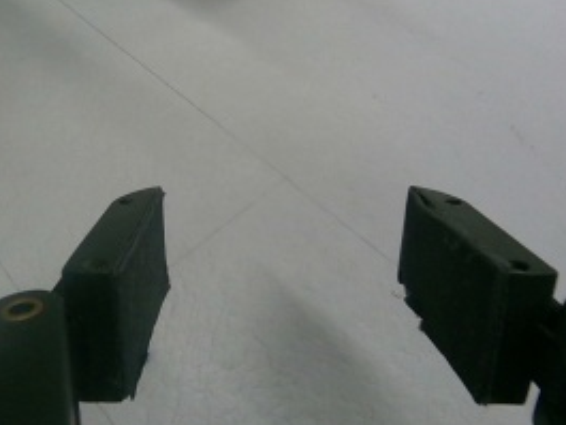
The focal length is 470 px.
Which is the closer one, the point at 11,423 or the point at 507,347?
the point at 11,423

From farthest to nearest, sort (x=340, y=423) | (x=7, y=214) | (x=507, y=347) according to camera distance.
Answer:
1. (x=7, y=214)
2. (x=340, y=423)
3. (x=507, y=347)

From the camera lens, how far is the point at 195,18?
22.2 centimetres

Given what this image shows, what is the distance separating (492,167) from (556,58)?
86 millimetres

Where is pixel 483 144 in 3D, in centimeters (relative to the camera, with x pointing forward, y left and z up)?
(18.9, -7.8, 2.7)

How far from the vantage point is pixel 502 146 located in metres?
0.19

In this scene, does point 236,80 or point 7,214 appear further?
point 236,80

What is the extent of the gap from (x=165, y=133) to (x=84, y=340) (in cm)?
12.0

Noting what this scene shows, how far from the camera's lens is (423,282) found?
9.3 cm

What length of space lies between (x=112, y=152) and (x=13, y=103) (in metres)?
0.05

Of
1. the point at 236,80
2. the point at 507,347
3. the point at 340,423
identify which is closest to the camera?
the point at 507,347

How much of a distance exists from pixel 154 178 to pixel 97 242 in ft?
0.30

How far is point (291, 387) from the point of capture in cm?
12.9

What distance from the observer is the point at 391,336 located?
0.14 meters

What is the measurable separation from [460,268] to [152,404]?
0.286ft

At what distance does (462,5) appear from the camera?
0.807 feet

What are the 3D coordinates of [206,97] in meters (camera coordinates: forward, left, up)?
(0.191, 0.032, 0.048)

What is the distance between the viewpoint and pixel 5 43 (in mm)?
200

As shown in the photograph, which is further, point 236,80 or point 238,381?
point 236,80

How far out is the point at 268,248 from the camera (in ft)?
0.50

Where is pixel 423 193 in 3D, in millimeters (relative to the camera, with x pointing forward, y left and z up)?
(95, -28, 4)

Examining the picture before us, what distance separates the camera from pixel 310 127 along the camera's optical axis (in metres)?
0.19
